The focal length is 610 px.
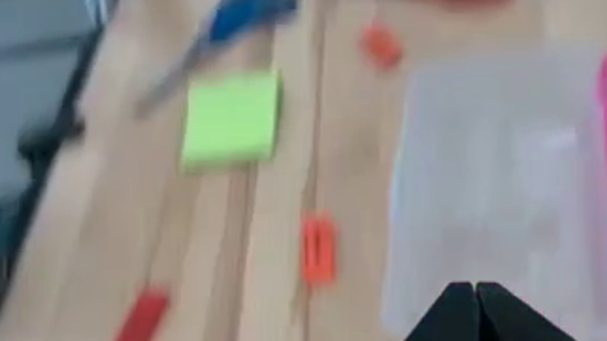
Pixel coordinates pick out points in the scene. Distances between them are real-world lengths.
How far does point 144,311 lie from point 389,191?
0.603 ft

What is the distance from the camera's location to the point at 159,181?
506 millimetres

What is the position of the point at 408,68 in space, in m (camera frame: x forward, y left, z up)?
(0.500, -0.088, 0.084)

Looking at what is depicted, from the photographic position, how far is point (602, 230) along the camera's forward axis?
35.5cm

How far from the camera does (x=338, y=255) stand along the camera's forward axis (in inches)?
16.17

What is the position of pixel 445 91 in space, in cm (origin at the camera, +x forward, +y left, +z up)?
(46.3, -11.1, 6.1)

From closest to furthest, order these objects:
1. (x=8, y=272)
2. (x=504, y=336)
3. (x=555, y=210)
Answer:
(x=504, y=336), (x=555, y=210), (x=8, y=272)

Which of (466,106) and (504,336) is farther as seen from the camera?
(466,106)

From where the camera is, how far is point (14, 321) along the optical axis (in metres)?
0.47

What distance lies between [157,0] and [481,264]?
461mm

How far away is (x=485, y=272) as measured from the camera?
1.199 feet

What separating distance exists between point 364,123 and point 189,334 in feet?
0.65

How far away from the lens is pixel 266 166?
0.48 m

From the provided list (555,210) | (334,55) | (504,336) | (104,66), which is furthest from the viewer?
(104,66)

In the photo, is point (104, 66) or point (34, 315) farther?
point (104, 66)

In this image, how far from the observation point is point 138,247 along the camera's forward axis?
0.47 m

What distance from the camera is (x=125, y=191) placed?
51.2 cm

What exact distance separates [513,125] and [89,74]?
1.335 feet

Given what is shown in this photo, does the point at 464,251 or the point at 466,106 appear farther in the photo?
the point at 466,106

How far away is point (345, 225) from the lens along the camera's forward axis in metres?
0.42

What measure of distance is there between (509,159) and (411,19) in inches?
7.14

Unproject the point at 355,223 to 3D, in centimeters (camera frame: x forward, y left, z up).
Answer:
(42.1, -3.7, -3.7)

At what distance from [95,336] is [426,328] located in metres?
0.40
